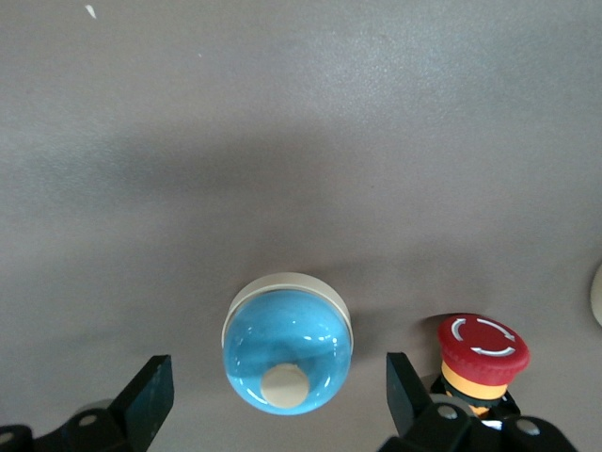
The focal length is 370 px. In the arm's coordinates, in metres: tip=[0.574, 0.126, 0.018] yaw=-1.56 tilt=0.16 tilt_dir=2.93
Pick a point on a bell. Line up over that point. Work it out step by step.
Bell: at (287, 341)
Spot straight below the gripper: (279, 360)
Gap right in the image ≈ 0.005 m
Gap up in the image ≈ 0.016 m
Image right, in the arm's axes = (cos(yaw), sin(yaw)) = (cos(-1.56), sin(-1.56)) = (0.011, -1.000)
Image up, in the arm's axes = (-sin(yaw), cos(yaw)) = (1.000, 0.011)
Move = gap right × image right + gap up × image up = 0.005 × (0.011, -1.000) + 0.016 × (1.000, 0.011) = (0.016, -0.005) m
Target = tip + move = (0.574, 0.126) + (0.016, -0.005) = (0.590, 0.121) m
Distance to move = √(0.016² + (-0.005)²) = 0.017 m
Already lined up (within 0.02 m)? 0.017 < 0.02, so yes
